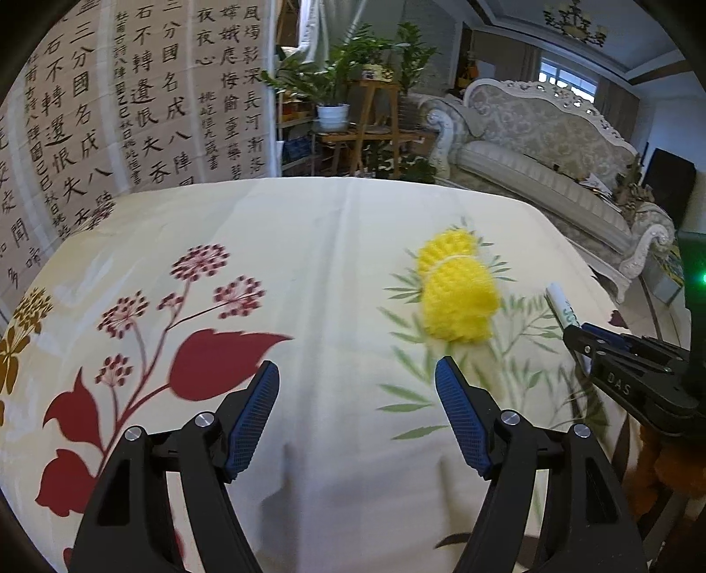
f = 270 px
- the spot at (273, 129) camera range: 934 millimeters.
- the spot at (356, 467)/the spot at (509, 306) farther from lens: The spot at (509, 306).
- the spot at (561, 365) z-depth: 162 millimeters.
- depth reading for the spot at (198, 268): 209 millimeters.
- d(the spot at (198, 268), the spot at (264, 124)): 977 millimeters.
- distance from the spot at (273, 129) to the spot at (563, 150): 2005 millimeters.
